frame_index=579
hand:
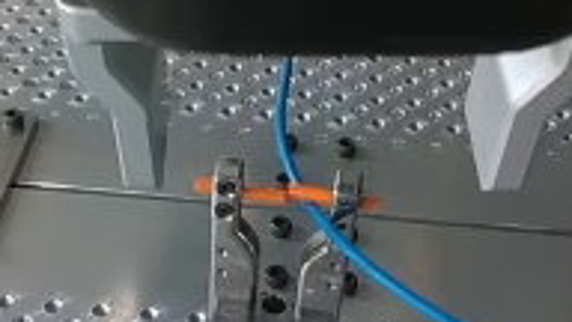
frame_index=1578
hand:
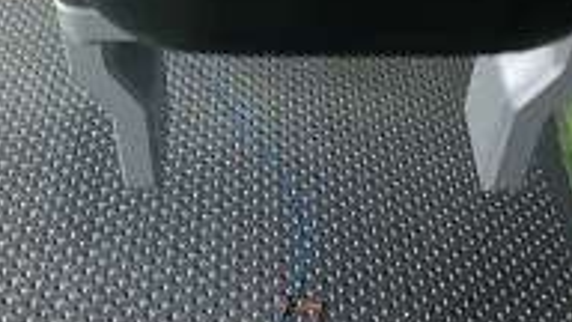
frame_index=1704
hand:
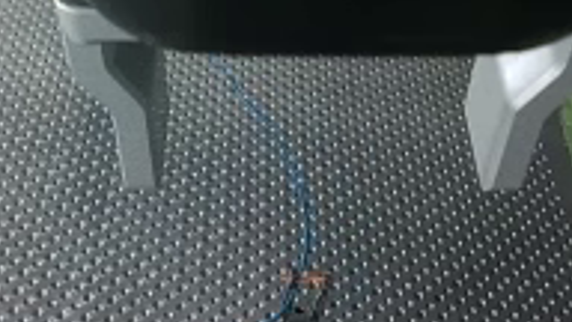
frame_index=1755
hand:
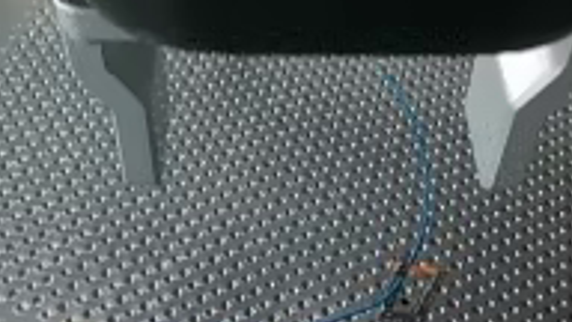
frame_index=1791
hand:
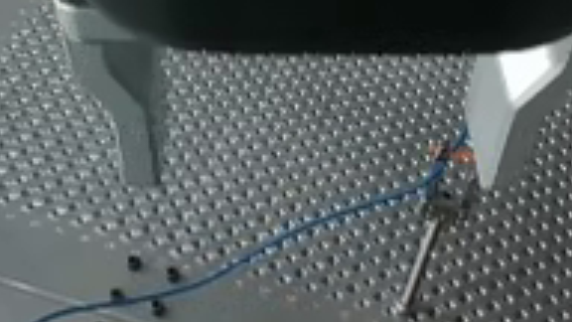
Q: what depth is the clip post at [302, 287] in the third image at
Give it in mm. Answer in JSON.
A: {"value_mm": 651}
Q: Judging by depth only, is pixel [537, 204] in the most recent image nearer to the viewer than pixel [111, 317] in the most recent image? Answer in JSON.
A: {"value": false}
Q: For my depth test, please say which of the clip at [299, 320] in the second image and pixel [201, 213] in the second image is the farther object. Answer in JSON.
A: {"value": "pixel [201, 213] in the second image"}
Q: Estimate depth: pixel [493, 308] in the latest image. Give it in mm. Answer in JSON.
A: {"value_mm": 667}
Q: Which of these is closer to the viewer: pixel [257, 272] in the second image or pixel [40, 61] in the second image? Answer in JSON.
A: {"value": "pixel [257, 272] in the second image"}
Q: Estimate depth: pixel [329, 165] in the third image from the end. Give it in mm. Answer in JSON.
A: {"value_mm": 955}
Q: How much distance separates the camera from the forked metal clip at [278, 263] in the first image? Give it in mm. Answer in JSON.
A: {"value_mm": 397}
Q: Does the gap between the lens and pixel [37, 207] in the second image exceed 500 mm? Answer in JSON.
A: {"value": true}
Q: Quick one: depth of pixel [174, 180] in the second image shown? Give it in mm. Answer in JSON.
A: {"value_mm": 902}
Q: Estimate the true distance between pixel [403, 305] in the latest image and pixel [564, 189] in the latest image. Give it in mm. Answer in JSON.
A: {"value_mm": 193}
